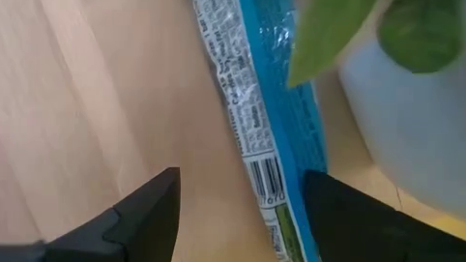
Query: Need the vertical delta between the gripper's pointing axis and the blue bar in gripper coordinates. Report lengths in millimetres. No need to be exact.
Result: Up: 26 millimeters
Query: Please report the left/right offset of the blue bar from the gripper. Report lengths in millimetres. No need to be exact.
Result: Right: 7 millimeters
